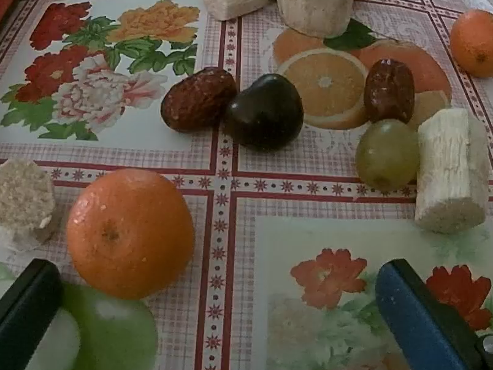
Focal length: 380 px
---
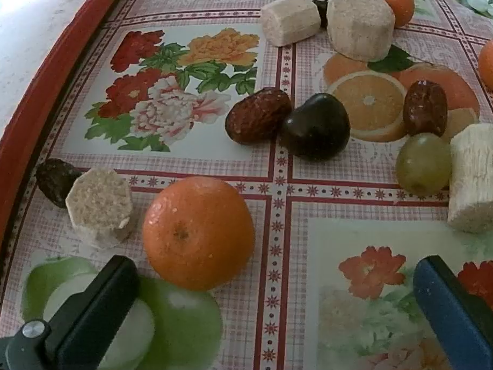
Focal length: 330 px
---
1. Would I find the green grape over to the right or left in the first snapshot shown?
Right
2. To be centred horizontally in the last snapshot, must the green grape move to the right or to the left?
Left
